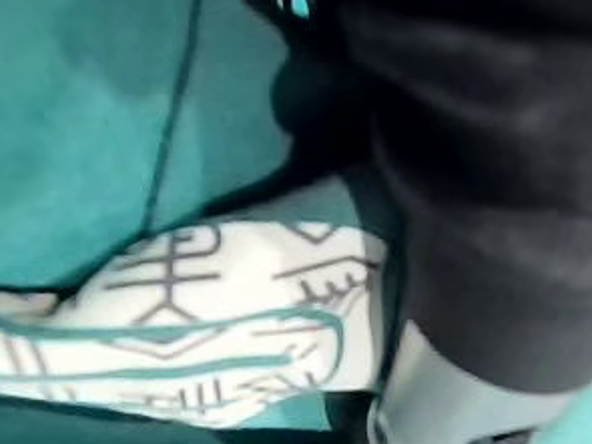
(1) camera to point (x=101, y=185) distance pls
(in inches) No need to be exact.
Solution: 3 in
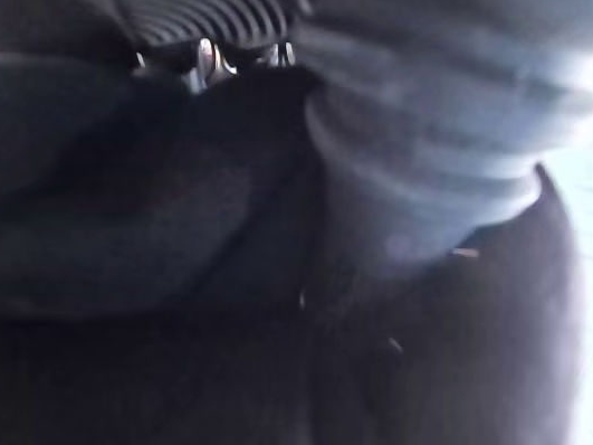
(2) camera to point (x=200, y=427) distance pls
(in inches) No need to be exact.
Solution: 3 in
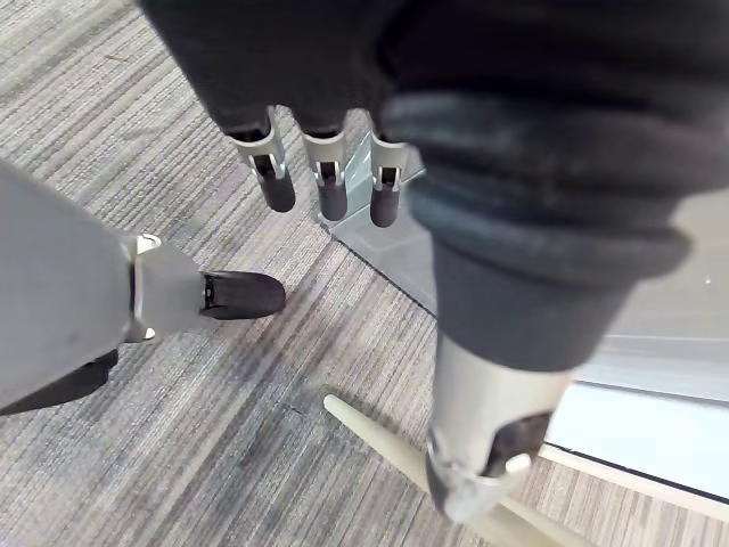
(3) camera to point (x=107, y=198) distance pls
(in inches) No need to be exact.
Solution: 17 in
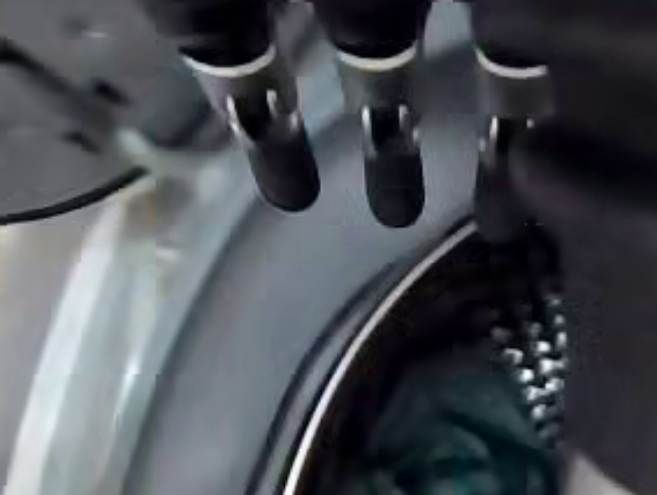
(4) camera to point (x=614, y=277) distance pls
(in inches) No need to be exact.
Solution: 2 in
